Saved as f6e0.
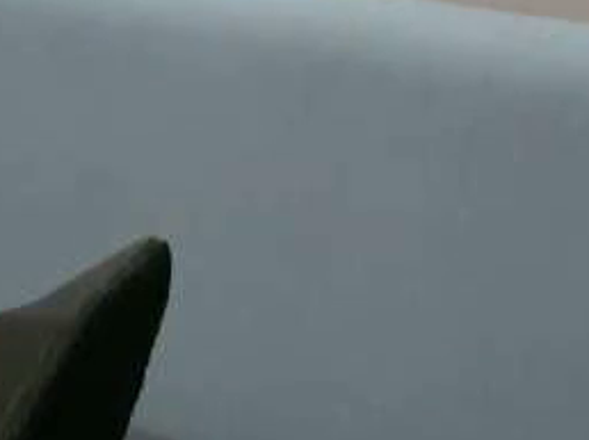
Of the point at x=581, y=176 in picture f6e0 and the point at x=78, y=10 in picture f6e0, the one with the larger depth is the point at x=78, y=10 in picture f6e0.
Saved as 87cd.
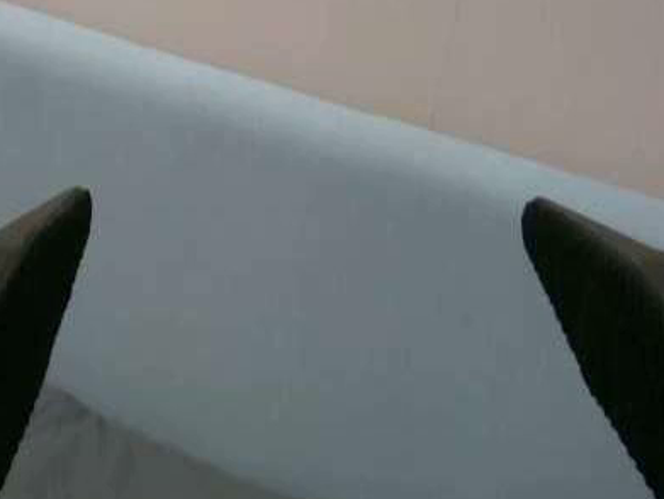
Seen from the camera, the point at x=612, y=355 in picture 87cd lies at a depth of 4 in.
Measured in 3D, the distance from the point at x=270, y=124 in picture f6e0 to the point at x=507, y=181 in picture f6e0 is 9 in.
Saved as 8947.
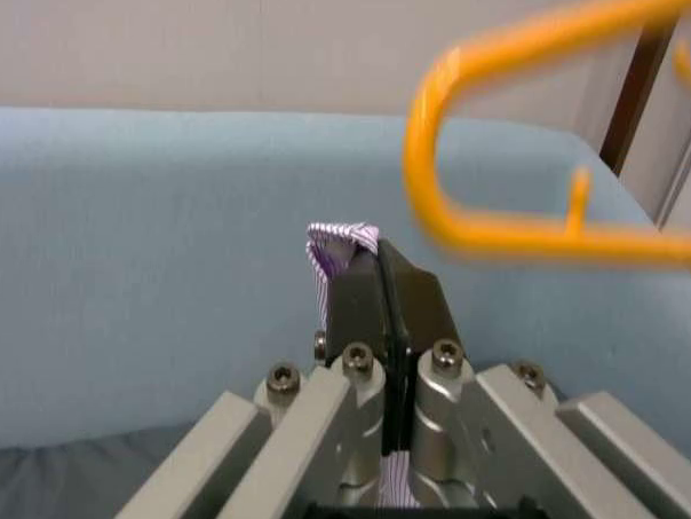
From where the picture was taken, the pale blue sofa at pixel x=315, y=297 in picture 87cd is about 27 in away.
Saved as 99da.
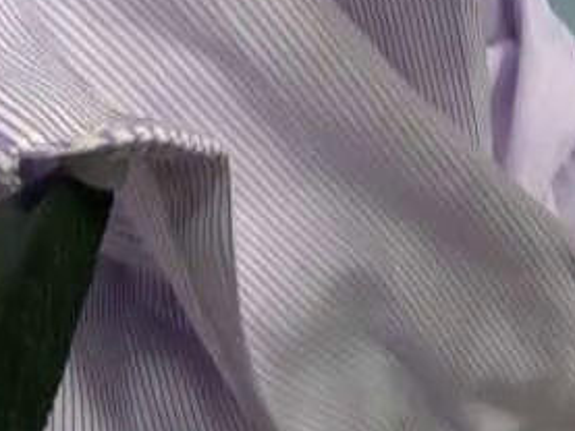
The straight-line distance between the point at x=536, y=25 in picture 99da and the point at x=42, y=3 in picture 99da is 10 in.
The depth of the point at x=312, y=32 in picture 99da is 7 in.
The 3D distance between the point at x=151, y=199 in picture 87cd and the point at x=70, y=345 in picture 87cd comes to 8 in.
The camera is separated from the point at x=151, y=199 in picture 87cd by 27 in.
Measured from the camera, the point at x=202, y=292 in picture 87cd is 27 in away.
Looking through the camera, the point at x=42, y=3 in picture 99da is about 7 in away.
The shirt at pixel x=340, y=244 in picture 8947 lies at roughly 6 in from the camera.
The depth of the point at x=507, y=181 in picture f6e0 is 26 in.
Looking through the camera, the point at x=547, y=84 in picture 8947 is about 32 in away.
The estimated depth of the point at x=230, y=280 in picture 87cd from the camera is 27 in.
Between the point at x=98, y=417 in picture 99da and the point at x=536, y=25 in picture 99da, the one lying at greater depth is the point at x=536, y=25 in picture 99da.
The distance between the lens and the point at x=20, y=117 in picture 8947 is 19 in.
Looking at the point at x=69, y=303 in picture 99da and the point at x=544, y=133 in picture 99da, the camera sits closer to the point at x=69, y=303 in picture 99da.
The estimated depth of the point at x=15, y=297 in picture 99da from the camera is 4 in.
